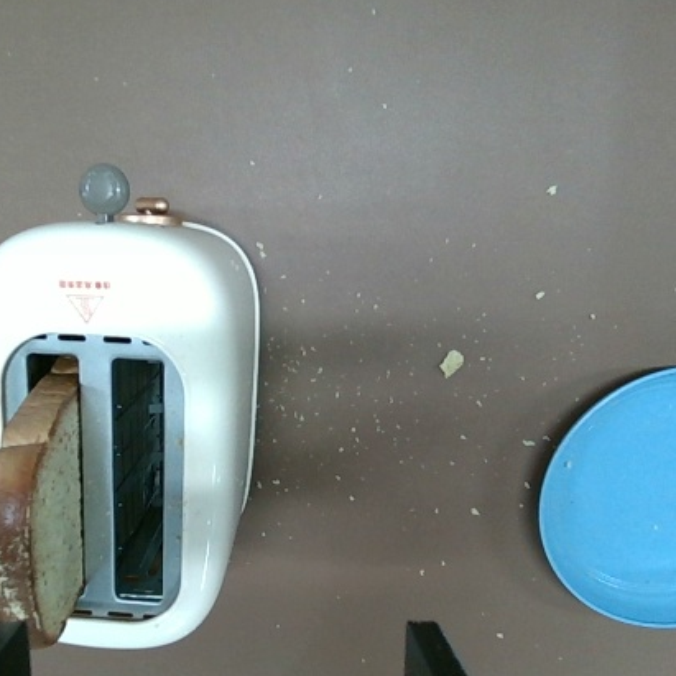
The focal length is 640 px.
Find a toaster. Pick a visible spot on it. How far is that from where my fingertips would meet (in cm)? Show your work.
Where the fingertips would meet: pixel (220, 634), depth ≈ 16.4 cm
Toaster: pixel (143, 295), depth ≈ 29.0 cm
Forward = object depth − fingertip depth = 29.0 − 16.4 = 12.6 cm
Right of the fingertips ≈ -4.3 cm
Down from the fingertips ≈ -10.7 cm
Straight-line distance = √(forward² + right² + down²) = √(12.6² + (-4.3)² + (-10.7)²) = 17.1 cm
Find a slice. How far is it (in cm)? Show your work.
Location: (30, 484)
Opposite edges: (27, 399), (34, 646)
Size in pixels = √((34 − 27)² + (646 − 399)²) = 247 px
Physical size ≈ 10.5 cm
Depth = focal length × physical size ÷ size in pixels = 640 × 10.5 ÷ 247 = 27.2 cm
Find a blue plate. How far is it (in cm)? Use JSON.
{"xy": [662, 486], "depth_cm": 46.0}
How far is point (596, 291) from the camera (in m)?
0.43
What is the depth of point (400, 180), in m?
0.42
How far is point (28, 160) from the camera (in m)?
0.43
